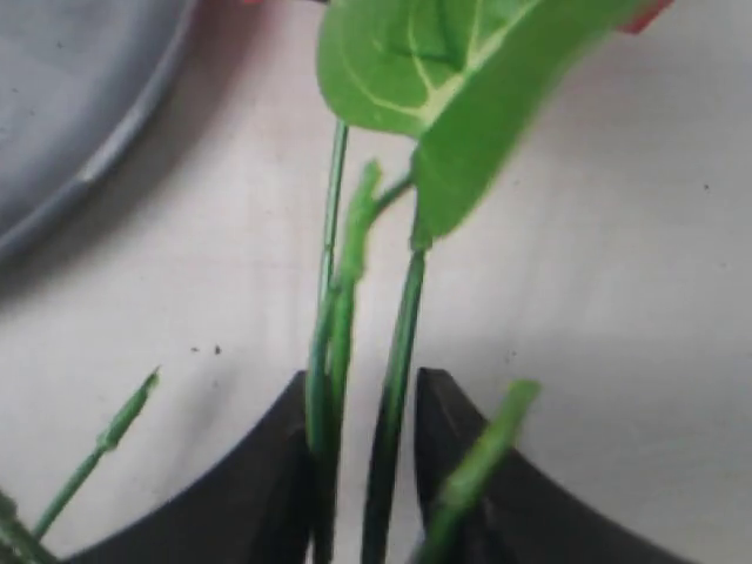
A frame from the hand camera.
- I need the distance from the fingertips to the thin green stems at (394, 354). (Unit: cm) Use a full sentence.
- From the end effector fingertips to the thin green stems at (394, 354) it is 3.9 cm.
